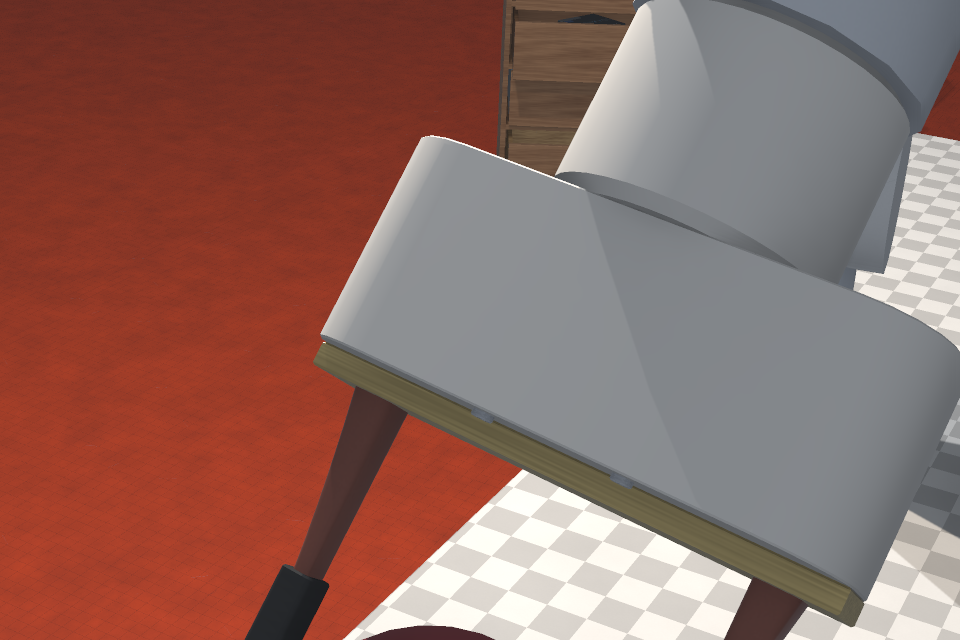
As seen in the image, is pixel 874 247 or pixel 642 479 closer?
pixel 642 479

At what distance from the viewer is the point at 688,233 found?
0.306 metres

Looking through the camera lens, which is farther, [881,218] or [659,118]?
[881,218]

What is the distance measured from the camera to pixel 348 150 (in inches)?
128.23

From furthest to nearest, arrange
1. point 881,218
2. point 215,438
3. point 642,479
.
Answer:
point 215,438 → point 881,218 → point 642,479

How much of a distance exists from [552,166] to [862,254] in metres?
2.240

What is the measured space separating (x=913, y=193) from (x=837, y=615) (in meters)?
0.960

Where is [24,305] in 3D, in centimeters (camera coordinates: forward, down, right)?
(250.0, -2.4, -75.9)

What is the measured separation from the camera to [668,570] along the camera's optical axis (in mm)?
715

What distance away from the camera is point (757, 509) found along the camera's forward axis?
0.936 feet

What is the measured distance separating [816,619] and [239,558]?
1281 mm

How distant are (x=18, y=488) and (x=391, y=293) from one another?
178.8cm

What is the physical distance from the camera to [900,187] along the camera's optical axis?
780mm

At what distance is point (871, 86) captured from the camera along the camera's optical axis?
312mm

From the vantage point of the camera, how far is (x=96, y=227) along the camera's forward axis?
2814 millimetres

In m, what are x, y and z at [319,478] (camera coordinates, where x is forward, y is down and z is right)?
(2.048, 0.216, -0.219)

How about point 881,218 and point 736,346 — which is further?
point 881,218

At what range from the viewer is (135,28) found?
4083 millimetres

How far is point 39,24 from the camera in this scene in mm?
4082

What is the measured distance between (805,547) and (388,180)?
2.847 metres

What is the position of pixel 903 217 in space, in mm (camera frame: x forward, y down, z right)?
(1148, -78, 324)

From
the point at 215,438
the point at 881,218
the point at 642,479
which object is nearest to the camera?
the point at 642,479

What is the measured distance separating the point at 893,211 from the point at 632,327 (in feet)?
1.605
